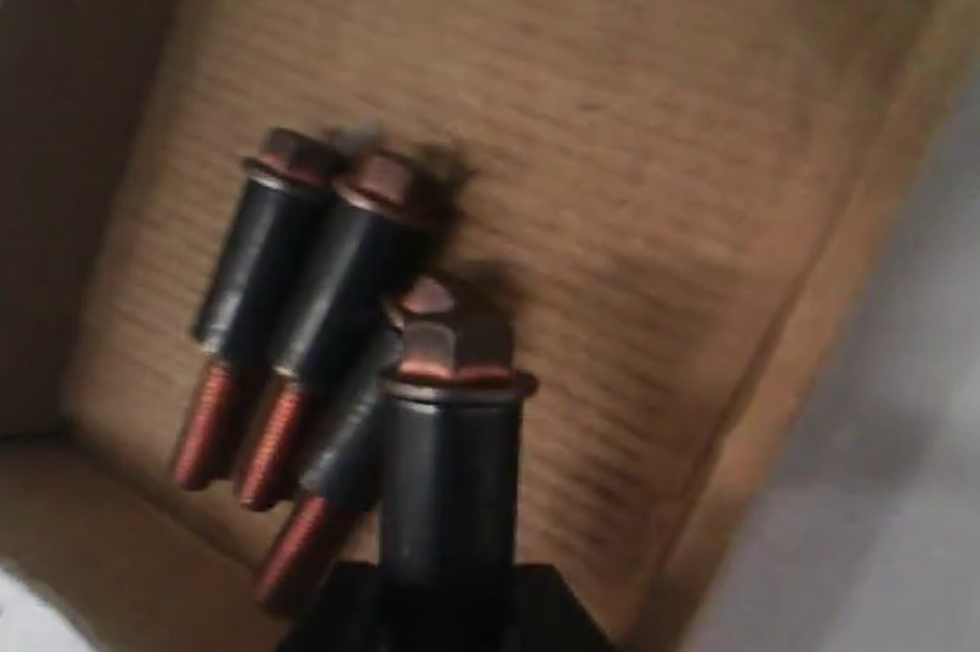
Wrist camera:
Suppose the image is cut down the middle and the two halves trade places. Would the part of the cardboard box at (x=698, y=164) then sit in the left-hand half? Yes
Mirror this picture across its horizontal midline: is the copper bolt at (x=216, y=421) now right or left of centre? Left
